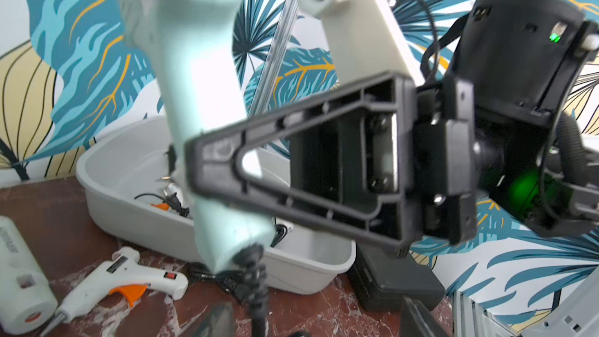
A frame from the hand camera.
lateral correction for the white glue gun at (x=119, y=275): left
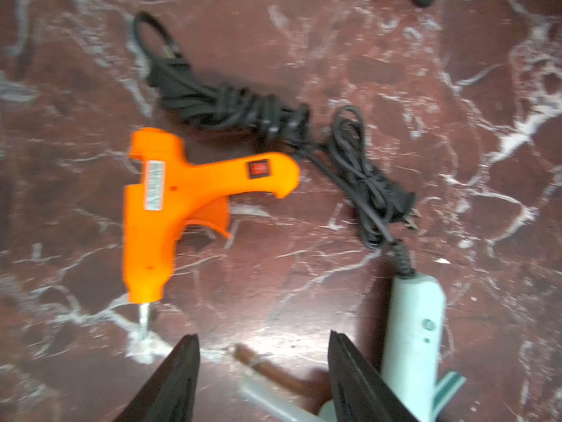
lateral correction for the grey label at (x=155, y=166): left
